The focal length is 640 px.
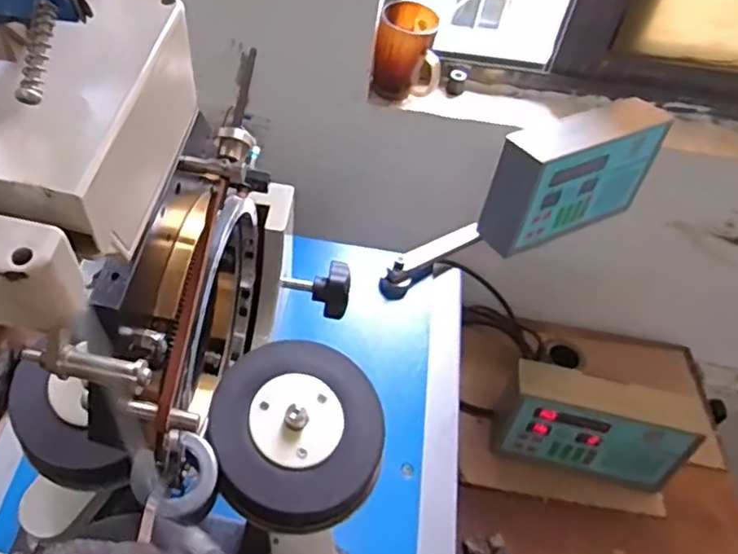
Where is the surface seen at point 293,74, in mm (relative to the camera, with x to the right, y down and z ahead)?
(-108, -290, 883)

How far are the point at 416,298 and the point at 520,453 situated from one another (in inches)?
11.76

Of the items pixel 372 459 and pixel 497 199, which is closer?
pixel 372 459

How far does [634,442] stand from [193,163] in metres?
0.737

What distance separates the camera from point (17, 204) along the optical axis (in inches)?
6.83

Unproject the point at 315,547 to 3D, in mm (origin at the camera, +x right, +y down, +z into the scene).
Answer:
(-47, 215, 545)

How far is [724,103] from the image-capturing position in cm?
94.9

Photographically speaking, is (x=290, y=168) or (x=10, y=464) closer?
(x=10, y=464)

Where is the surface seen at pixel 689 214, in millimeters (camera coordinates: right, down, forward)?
(461, -99, 1022)

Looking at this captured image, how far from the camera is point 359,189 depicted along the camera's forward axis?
3.212 ft

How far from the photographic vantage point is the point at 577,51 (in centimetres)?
89.6

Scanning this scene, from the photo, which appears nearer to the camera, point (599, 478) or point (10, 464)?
point (10, 464)

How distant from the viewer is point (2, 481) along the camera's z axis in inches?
25.31

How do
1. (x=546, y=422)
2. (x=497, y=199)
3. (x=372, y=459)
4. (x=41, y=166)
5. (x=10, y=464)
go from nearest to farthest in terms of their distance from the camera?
(x=41, y=166) < (x=372, y=459) < (x=10, y=464) < (x=497, y=199) < (x=546, y=422)

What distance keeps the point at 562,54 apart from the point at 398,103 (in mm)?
232

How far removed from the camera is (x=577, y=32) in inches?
34.52

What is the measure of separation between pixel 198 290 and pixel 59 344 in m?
0.166

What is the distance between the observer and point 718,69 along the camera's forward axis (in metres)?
0.922

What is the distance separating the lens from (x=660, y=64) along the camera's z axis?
91.4cm

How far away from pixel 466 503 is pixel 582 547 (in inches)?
5.91

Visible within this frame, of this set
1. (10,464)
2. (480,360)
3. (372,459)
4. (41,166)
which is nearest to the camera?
(41,166)

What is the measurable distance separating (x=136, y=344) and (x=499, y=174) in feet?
1.719

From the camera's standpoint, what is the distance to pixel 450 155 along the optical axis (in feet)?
3.048
